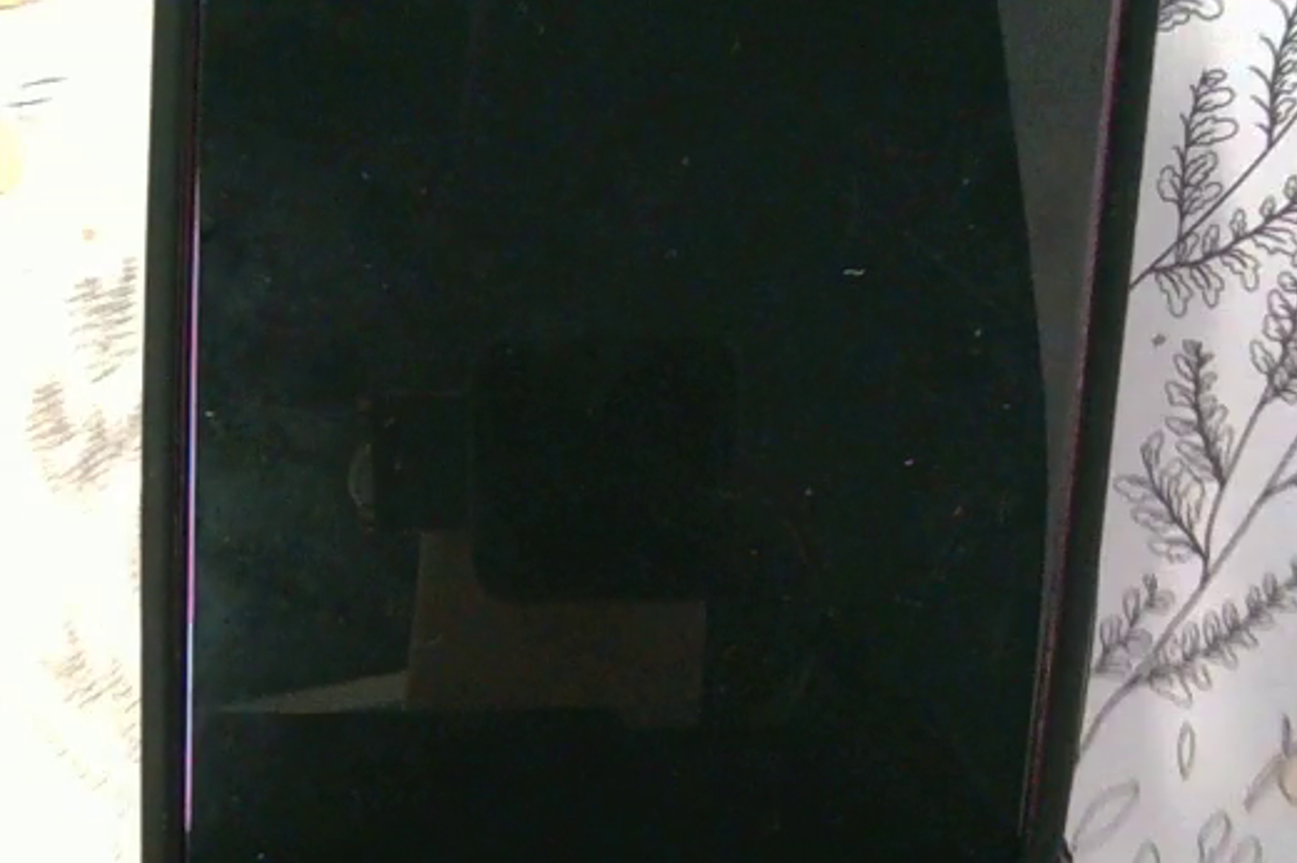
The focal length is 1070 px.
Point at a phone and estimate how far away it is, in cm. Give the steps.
Location: (594, 472)
Opposite edges: (145, 581), (1038, 585)
Size in the image = √((1038 − 145)² + (585 − 581)²) = 893 px
True size ≈ 7.0 cm
Distance from the camera = focal length × true size / size in the image = 1070 × 7.0 / 893 = 8.4 cm
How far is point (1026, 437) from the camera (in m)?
0.083
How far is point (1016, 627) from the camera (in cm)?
8.5
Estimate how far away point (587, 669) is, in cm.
8.3
